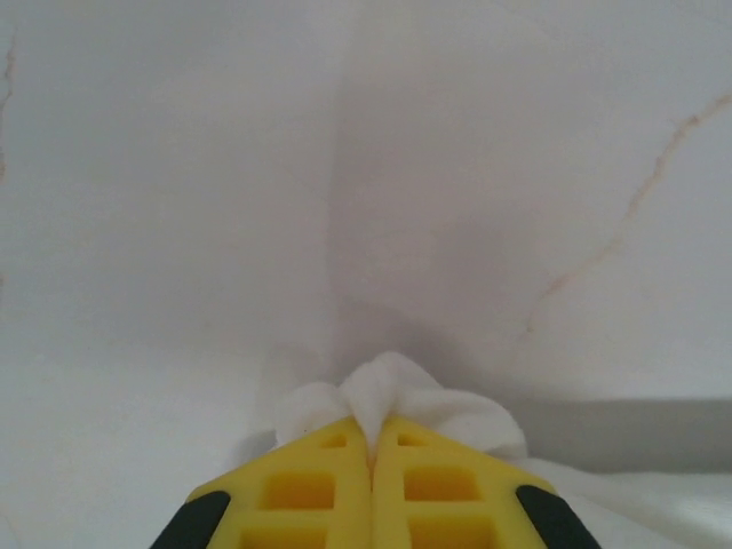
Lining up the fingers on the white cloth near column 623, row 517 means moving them 2 inches to the right and 1 inch down.
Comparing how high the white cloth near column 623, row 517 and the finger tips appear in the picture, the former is lower.
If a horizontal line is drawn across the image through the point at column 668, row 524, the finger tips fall above it.
